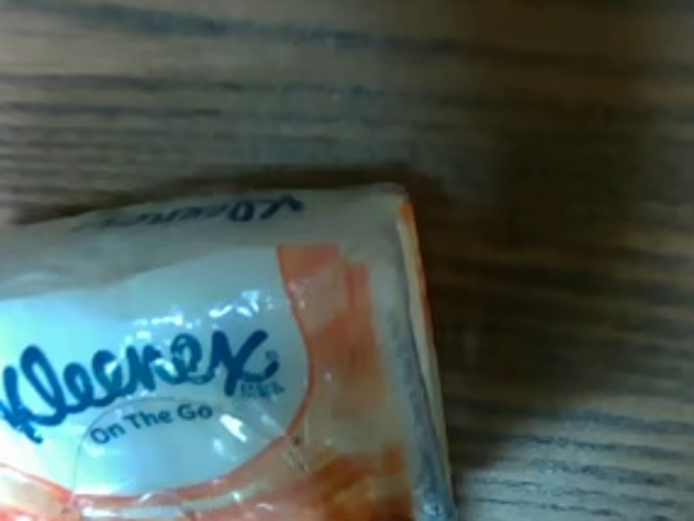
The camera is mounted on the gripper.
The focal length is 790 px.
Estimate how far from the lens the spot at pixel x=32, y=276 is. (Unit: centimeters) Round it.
~8 cm
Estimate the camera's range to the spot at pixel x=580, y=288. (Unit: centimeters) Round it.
~9 cm
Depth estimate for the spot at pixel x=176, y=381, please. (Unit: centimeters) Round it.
~8 cm
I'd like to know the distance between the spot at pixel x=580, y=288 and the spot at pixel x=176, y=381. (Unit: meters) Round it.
~0.05 m
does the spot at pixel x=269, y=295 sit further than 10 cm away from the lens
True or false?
false
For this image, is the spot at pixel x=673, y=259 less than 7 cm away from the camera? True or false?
false
